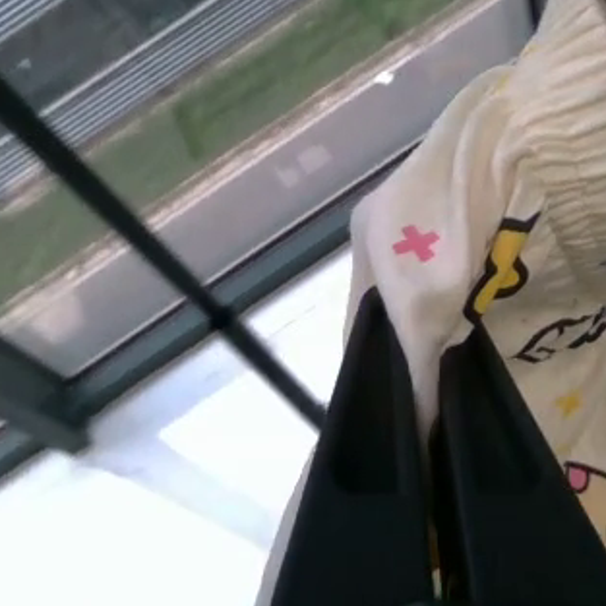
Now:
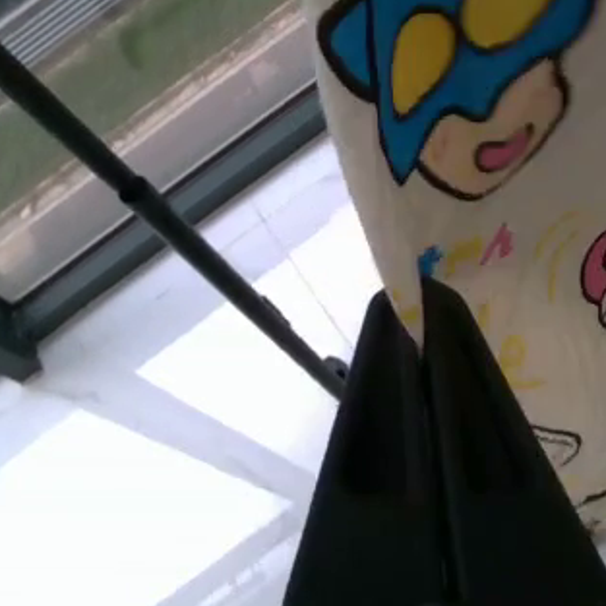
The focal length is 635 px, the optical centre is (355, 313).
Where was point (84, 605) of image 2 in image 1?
out of view
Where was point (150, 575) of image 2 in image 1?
out of view
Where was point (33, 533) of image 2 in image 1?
out of view
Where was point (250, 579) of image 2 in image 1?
out of view
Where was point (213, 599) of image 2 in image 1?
out of view
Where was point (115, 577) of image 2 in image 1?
out of view
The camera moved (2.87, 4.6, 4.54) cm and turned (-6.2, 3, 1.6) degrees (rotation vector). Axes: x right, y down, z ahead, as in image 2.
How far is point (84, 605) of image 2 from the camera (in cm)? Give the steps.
Match in image 1: out of view, so can't triangulate
Depth: about 130.7 cm
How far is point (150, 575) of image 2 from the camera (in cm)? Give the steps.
Match in image 1: out of view, so can't triangulate
Depth: about 128.8 cm
